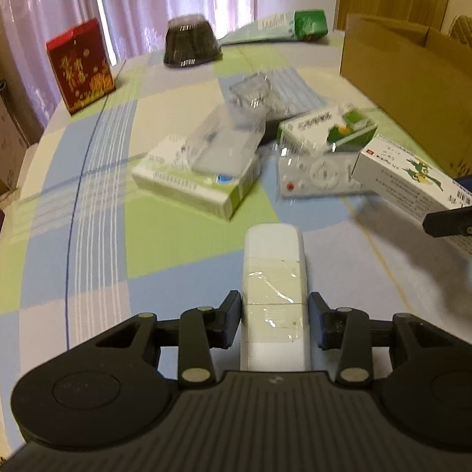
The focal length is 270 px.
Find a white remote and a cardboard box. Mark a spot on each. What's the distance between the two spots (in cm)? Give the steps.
White remote: at (323, 174), depth ≈ 25.1 cm
Cardboard box: at (456, 102), depth ≈ 23.1 cm
Difference across the image ≈ 18.4 cm
Depth difference = 25.1 - 23.1 = 2.0 cm
Straight-line distance = √(difference across the image² + depth difference²) = √(18.4² + 2.0²) = 18.5 cm
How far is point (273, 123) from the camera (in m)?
0.319
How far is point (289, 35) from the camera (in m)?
0.520
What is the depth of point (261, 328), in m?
0.139
